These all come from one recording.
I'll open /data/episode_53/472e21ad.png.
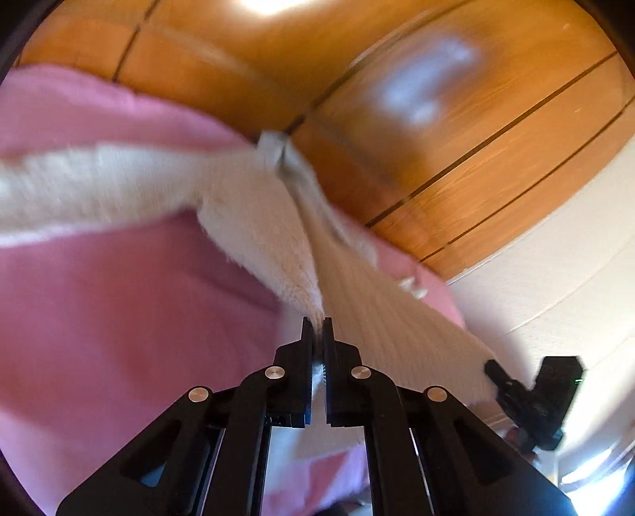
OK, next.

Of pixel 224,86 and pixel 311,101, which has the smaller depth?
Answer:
pixel 224,86
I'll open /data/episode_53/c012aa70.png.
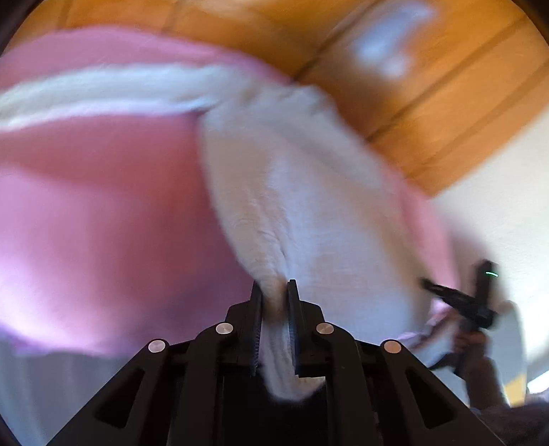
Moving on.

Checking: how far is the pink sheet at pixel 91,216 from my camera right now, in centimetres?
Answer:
12.9 cm
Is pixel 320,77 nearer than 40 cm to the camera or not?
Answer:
no
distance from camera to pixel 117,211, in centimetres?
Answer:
14.5 cm
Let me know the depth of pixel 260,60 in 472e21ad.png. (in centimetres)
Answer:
30.9 cm
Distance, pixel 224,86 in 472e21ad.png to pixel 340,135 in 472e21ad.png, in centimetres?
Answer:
26.5 cm
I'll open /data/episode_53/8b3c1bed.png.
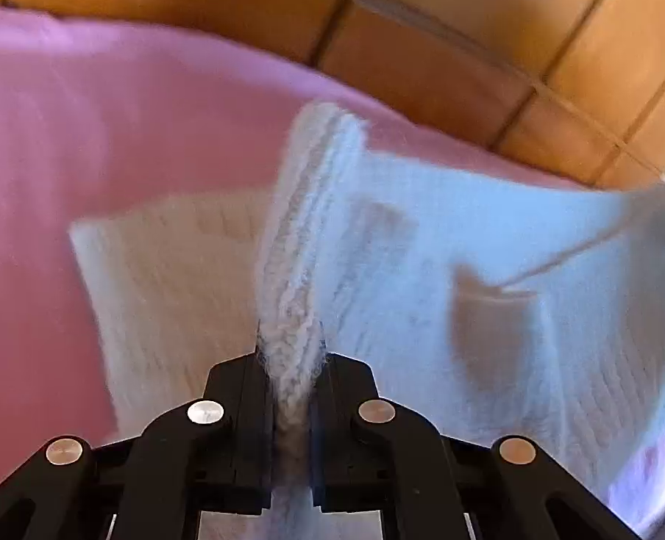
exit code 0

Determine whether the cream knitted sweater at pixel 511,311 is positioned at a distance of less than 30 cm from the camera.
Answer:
yes
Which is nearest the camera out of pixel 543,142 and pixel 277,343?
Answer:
pixel 277,343
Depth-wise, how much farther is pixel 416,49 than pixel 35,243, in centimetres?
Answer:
33.6 cm
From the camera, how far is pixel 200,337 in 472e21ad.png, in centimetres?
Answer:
20.5 cm
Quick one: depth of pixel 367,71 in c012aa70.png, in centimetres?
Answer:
49.9 cm
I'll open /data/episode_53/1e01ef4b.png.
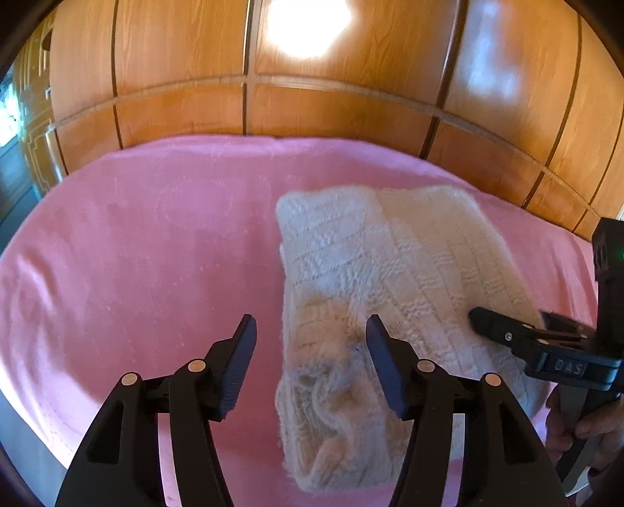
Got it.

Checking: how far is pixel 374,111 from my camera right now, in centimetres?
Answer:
39.9 cm
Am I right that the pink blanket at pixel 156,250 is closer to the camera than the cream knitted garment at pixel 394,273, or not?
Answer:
no
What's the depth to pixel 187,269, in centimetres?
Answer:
20.4 cm
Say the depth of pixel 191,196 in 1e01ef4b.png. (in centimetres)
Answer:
27.6 cm
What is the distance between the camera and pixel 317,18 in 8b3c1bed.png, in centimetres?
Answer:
47.6 cm
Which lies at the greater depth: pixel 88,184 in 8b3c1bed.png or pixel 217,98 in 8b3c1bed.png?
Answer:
pixel 217,98 in 8b3c1bed.png
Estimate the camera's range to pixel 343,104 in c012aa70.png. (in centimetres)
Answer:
60.9 cm
